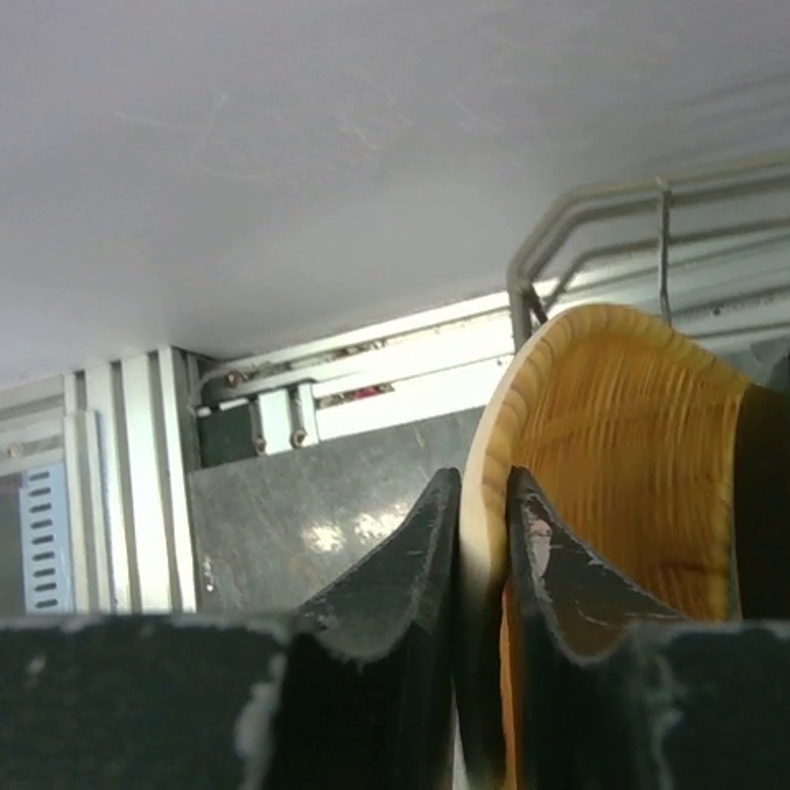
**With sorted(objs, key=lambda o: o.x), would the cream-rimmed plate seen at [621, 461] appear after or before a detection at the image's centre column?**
after

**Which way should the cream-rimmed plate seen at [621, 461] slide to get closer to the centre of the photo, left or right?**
left

